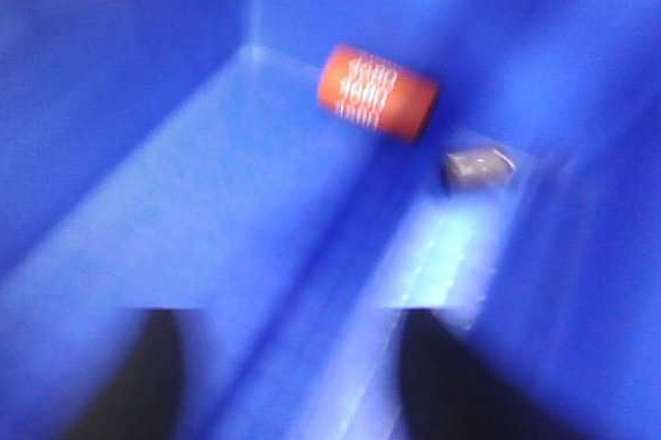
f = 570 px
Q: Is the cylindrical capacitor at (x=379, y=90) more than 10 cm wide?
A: no
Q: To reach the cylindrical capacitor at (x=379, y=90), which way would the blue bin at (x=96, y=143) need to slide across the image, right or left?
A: right
